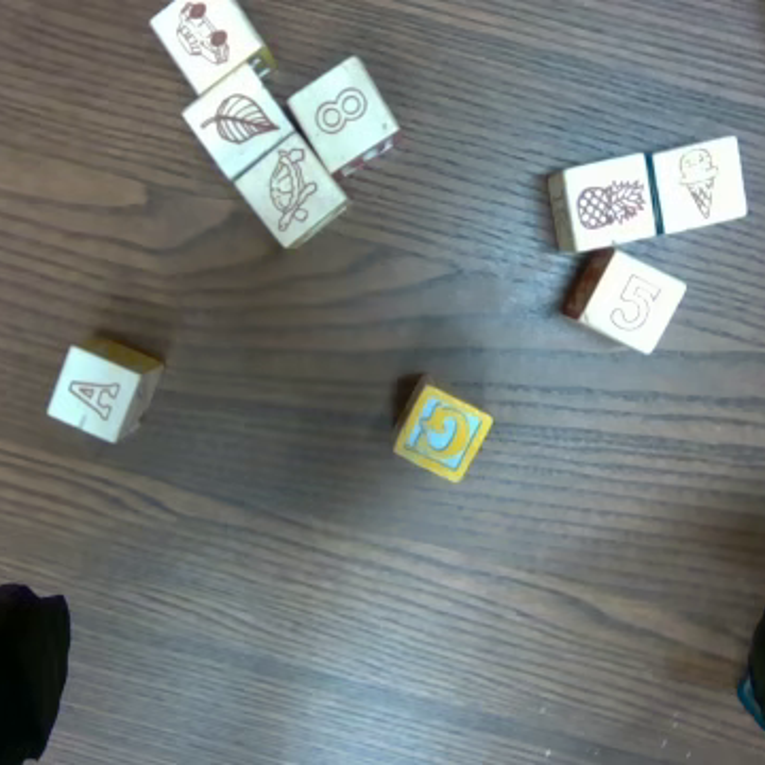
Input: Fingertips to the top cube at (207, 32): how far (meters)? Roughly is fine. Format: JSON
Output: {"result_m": 0.22}
